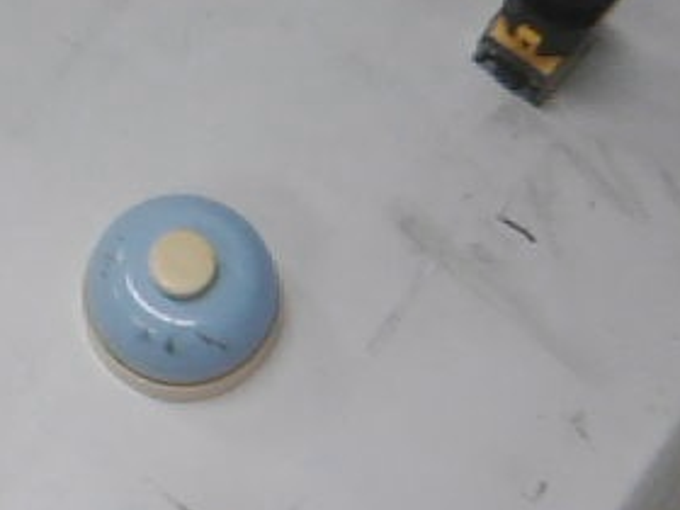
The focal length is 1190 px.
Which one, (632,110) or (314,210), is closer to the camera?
(314,210)

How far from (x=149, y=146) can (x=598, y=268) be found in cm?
15.1

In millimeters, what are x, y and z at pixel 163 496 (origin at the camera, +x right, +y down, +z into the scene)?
(-53, 73, 355)

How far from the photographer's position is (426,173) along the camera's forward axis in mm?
407

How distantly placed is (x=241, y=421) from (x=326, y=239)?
6.7 cm

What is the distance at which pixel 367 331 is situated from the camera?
1.261ft

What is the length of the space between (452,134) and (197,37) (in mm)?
92

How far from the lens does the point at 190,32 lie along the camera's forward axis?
16.29 inches

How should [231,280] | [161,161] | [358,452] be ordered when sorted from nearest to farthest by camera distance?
[231,280], [358,452], [161,161]

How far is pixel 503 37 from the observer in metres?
0.41

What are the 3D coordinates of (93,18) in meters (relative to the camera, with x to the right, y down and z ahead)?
(-0.084, -0.081, 0.411)

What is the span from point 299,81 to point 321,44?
0.02 meters

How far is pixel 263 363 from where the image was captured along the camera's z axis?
37.5cm

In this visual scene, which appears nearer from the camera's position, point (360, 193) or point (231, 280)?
point (231, 280)

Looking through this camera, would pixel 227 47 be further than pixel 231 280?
Yes

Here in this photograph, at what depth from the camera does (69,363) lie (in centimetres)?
36.5

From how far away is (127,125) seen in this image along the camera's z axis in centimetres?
39.8

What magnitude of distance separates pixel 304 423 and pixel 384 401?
0.086 ft

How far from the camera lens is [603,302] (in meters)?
0.40

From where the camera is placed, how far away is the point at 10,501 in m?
0.35

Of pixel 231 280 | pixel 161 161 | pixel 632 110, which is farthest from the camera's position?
pixel 632 110

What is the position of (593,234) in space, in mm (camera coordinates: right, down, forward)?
(82, -6, 407)

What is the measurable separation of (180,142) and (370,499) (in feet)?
0.43
